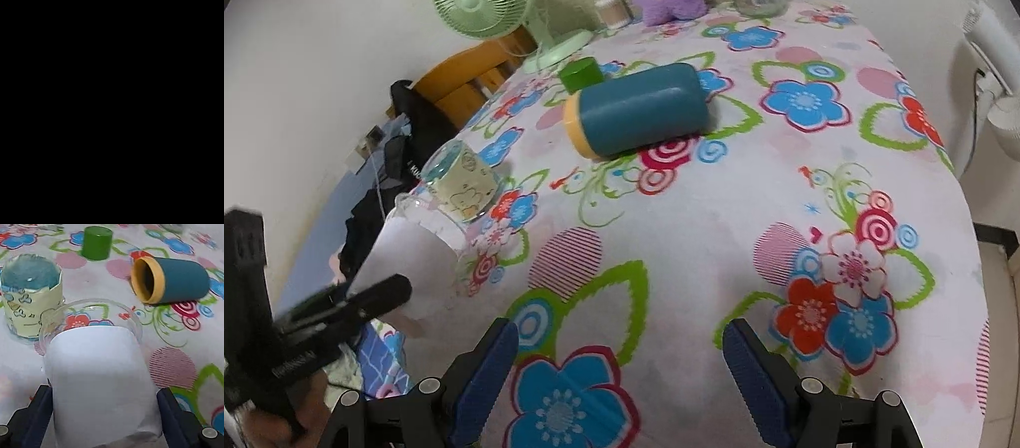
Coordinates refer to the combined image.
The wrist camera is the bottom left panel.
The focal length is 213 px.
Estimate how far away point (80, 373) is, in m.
0.11
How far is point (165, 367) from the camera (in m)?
0.22
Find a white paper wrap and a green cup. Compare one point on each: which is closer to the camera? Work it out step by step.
White paper wrap: at (101, 387), depth ≈ 10.5 cm
Green cup: at (97, 242), depth ≈ 32.4 cm
Compare the depths: 10.5 < 32.4
Closer: white paper wrap
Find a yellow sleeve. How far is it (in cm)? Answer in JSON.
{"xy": [32, 297], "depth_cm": 17.7}
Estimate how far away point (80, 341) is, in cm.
12.4
